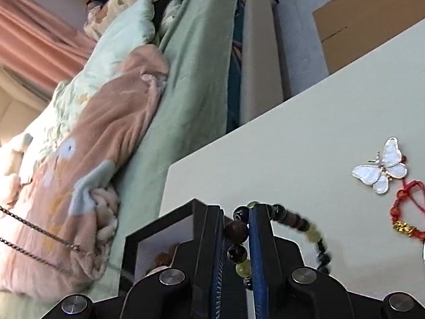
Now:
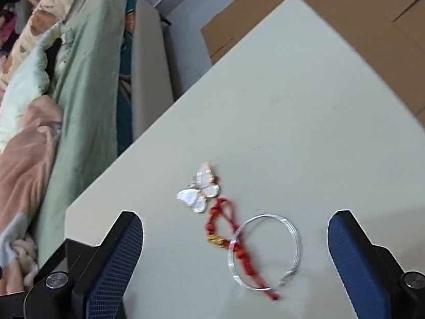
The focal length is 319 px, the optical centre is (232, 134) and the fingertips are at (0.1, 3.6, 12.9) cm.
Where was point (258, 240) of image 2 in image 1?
out of view
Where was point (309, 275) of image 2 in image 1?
out of view
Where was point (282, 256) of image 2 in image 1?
out of view
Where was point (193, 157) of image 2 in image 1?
[369, 132]
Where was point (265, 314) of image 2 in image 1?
out of view
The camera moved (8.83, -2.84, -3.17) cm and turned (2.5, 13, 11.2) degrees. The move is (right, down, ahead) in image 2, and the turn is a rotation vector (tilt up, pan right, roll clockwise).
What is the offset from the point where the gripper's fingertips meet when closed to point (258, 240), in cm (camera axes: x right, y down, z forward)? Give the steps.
Same point in image 1: out of view, so can't triangulate
Estimated depth ≈ 20.3 cm
Right of the camera ≈ 1.7 cm
Down from the camera ≈ 7.0 cm
Offset = (right, down, depth) - fingertips = (1.7, 7.0, 20.3) - (0.1, 3.6, 12.9) = (1.6, 3.4, 7.4) cm
Between the fingers? no
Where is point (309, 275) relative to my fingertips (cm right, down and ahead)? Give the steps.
Same point in image 1: out of view, so can't triangulate
Estimated depth ≈ 16.8 cm
Right of the camera ≈ 4.4 cm
Down from the camera ≈ 8.2 cm
Offset = (right, down, depth) - fingertips = (4.4, 8.2, 16.8) - (0.1, 3.6, 12.9) = (4.3, 4.6, 3.9) cm
Between the fingers? no
